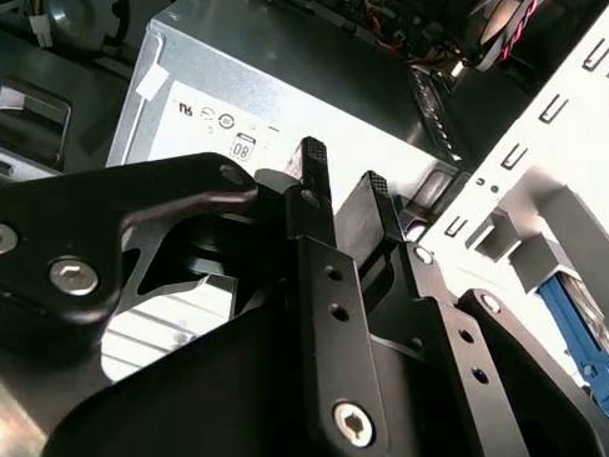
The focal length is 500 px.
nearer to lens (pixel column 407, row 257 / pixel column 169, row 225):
pixel column 169, row 225
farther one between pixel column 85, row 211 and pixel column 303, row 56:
pixel column 303, row 56
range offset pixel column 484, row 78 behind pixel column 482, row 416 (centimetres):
17.5
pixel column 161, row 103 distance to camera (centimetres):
20.0
